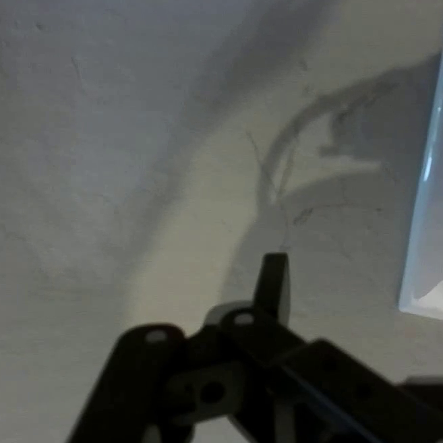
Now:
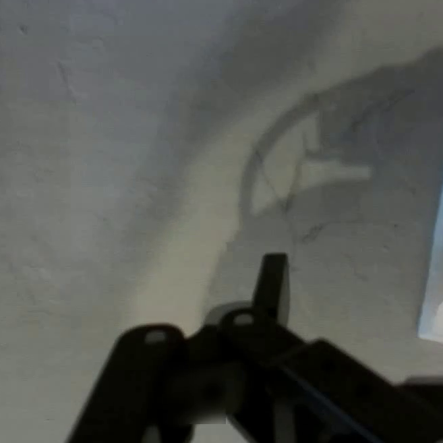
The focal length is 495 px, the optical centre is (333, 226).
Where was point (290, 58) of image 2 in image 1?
[283, 56]
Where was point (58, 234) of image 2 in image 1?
[70, 216]
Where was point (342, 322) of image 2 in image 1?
[330, 297]
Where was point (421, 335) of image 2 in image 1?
[401, 308]
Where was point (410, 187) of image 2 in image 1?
[392, 174]
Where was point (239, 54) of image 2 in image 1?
[237, 51]
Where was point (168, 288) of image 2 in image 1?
[172, 266]
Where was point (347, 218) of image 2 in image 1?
[335, 202]
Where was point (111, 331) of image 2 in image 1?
[115, 309]
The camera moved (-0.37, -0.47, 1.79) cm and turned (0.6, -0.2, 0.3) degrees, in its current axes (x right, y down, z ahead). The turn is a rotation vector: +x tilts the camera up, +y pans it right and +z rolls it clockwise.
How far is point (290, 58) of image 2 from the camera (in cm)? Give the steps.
In image 1: (283, 56)
Lens distortion: small
Without the rotation = (283, 56) rotated by (-0.6, 0.2, -0.3) degrees = (284, 62)
Disparity in x = 284 - 290 = -6 px, too small to triangulate
Depth by eye: about 16.7 cm
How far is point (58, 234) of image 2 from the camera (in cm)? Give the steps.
In image 1: (70, 216)
Lens distortion: small
Without the rotation = (70, 216) rotated by (-0.6, 0.2, -0.3) degrees = (72, 223)
Disparity in x = 72 - 58 = 14 px
Pixels from centre = 72 - 333 = -261 px
Depth = (focal length * move right - pixels from centre * move ahead) / disparity = (495 * (-0.37) - (-261) * 1.79) / 14 = (-183.15 - (-467.19)) / 14 = 284.04 / 14 = 20.3 cm
